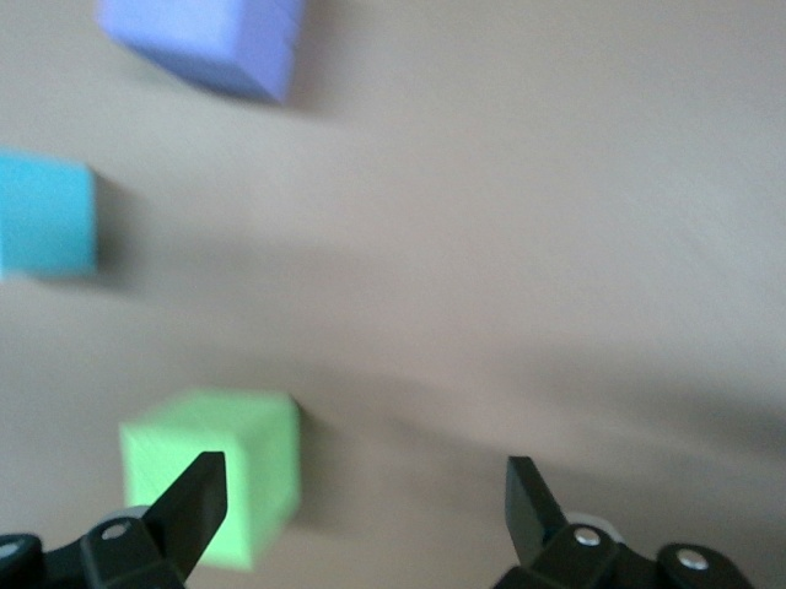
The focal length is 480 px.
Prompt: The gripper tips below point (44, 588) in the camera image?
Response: No.

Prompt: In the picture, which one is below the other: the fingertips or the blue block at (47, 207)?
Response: In the picture, the fingertips are below the blue block at (47, 207).

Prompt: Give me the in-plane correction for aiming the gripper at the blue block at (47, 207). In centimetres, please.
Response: Translate 17.2 cm to the left and 10.3 cm up.

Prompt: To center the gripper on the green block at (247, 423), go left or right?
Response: Pretty sure it's left.

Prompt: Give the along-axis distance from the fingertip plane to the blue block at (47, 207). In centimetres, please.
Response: Approx. 9.0 cm.

